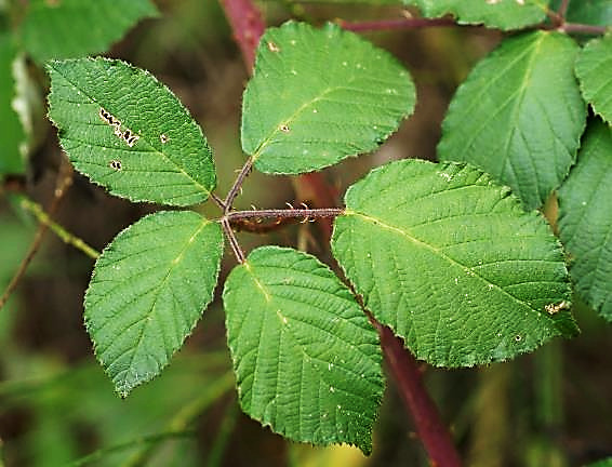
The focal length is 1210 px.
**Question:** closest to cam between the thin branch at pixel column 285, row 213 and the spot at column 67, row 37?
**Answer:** Going with the thin branch at pixel column 285, row 213.

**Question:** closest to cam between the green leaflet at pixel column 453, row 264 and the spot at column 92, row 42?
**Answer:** Going with the green leaflet at pixel column 453, row 264.

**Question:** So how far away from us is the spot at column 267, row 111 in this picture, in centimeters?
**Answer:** The camera is 35.8 centimeters from the spot at column 267, row 111.

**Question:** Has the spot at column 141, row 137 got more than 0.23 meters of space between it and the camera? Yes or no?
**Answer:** Yes

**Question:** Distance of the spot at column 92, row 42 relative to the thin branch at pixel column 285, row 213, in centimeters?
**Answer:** I get 14.4 centimeters.

